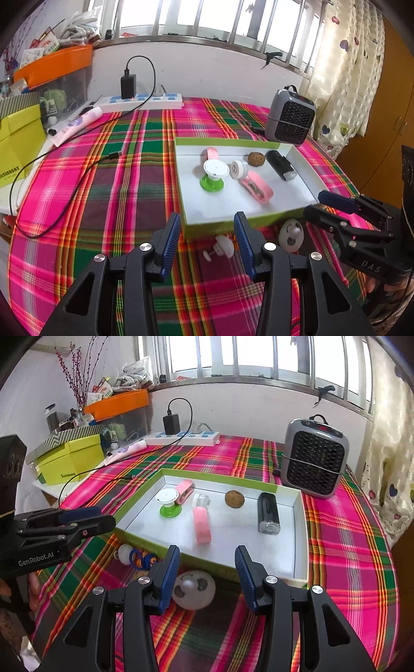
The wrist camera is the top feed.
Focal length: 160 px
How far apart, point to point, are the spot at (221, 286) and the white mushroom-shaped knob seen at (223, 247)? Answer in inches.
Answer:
approximately 1.7 inches
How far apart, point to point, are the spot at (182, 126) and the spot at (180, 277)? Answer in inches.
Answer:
approximately 11.3 inches
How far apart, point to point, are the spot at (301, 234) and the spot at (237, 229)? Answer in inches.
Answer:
approximately 4.8 inches
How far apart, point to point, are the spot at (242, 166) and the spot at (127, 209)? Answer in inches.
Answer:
approximately 6.5 inches
